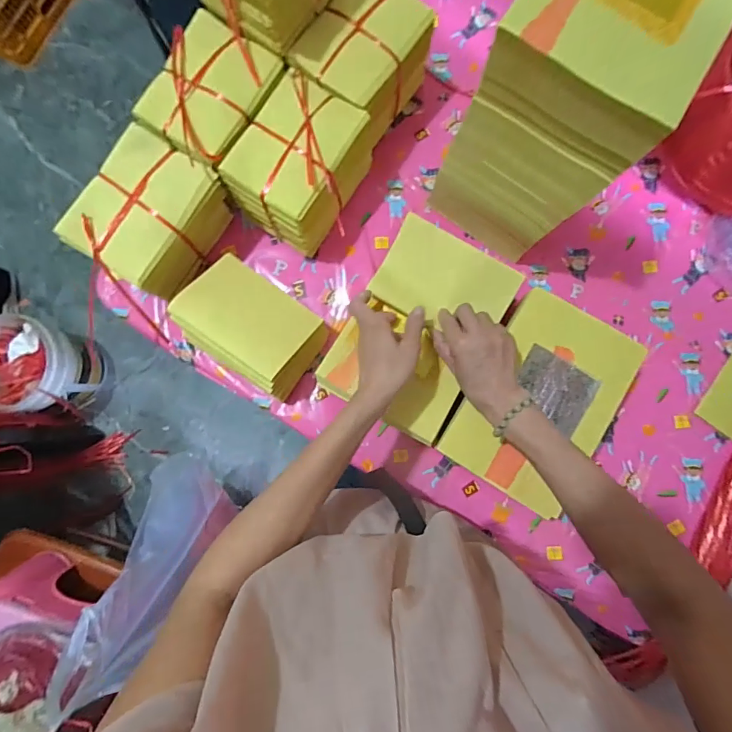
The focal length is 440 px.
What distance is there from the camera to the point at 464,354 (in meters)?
0.466

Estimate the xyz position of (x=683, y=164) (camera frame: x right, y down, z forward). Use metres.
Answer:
(0.469, -0.298, 0.646)

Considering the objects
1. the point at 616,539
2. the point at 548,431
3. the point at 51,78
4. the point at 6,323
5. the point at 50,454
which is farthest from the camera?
the point at 51,78

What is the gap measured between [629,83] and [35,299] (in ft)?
5.239

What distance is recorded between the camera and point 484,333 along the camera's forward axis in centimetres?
47.3

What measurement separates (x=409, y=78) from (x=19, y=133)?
1.417 m

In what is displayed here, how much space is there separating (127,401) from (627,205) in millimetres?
1365

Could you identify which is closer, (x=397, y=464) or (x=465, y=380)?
(x=465, y=380)

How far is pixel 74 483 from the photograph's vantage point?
134.1cm

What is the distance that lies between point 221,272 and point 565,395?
458 millimetres

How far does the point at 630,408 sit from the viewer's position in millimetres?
613

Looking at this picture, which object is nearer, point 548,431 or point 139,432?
point 548,431

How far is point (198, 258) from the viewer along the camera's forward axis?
2.047 feet

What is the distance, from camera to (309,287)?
643mm

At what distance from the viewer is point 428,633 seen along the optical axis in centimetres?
23.2

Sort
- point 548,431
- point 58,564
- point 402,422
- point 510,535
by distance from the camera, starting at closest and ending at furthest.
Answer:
1. point 548,431
2. point 402,422
3. point 510,535
4. point 58,564

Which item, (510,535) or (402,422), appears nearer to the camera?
(402,422)

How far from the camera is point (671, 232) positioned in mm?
654

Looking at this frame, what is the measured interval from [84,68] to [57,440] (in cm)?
117.5

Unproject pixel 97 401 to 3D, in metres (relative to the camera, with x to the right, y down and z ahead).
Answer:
(-0.817, 0.108, 1.332)

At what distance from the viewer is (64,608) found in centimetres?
81.0

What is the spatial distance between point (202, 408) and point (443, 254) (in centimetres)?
106.7

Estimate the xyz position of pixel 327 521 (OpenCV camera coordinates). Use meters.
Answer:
(-0.042, 0.171, 0.480)
